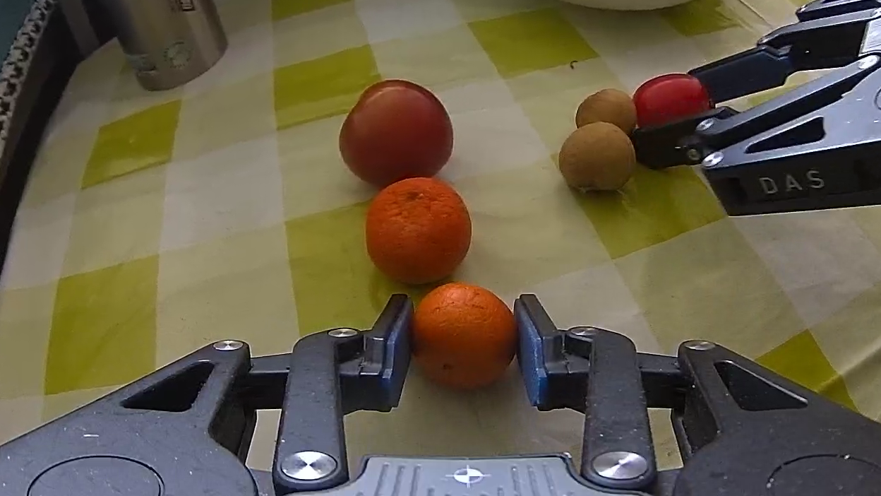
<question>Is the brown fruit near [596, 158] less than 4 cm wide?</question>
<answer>Yes</answer>
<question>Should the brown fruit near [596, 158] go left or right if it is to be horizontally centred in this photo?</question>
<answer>Left</answer>
